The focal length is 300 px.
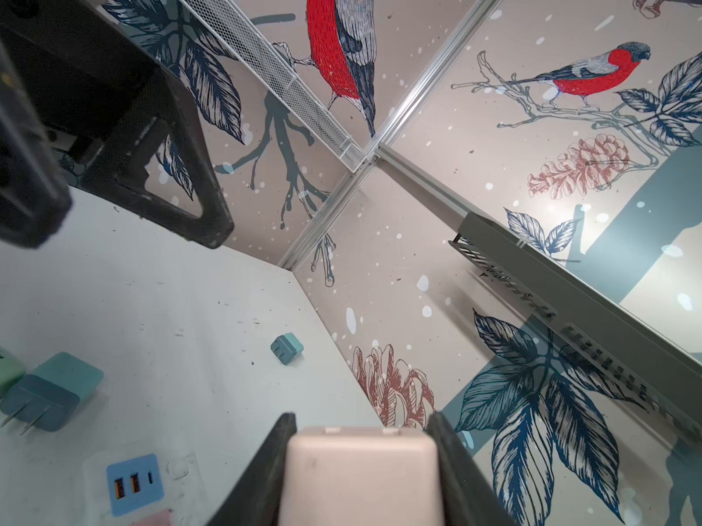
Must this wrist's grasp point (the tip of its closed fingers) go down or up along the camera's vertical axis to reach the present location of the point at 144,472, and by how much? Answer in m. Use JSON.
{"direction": "down", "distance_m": 0.105}

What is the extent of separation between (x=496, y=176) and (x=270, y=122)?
0.518 metres

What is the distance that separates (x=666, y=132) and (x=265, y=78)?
2.396 ft

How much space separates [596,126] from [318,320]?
27.54 inches

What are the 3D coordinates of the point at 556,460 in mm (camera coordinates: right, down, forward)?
(327, 293, 460)

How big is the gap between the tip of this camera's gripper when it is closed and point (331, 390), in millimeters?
485

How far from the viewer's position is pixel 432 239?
2.257 ft

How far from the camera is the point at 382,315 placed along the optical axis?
707mm

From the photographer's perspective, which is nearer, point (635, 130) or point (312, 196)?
point (635, 130)

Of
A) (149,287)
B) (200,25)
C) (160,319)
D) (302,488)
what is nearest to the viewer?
(302,488)

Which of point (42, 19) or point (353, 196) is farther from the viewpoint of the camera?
point (353, 196)

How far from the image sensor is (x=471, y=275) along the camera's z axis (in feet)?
2.022

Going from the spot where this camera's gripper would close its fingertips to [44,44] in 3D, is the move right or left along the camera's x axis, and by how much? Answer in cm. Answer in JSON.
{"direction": "left", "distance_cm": 11.1}

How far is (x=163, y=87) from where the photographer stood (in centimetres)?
14.3

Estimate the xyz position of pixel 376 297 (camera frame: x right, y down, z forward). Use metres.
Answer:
(0.065, 0.079, 0.729)

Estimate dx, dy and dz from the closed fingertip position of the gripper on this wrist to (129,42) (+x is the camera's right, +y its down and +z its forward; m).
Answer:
(-0.097, -0.138, 0.034)

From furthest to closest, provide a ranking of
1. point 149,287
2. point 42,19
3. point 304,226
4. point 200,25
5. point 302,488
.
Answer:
1. point 304,226
2. point 200,25
3. point 149,287
4. point 42,19
5. point 302,488

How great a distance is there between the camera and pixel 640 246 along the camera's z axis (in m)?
0.471

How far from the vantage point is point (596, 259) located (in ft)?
1.644

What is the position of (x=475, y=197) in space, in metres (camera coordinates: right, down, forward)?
(0.282, -0.139, 0.656)

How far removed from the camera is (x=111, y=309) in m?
0.368

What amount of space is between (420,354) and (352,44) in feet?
2.167

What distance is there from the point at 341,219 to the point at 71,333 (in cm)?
63.7

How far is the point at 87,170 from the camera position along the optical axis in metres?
0.148

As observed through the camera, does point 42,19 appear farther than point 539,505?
No

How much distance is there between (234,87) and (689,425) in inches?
32.03

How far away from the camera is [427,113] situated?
2.589ft
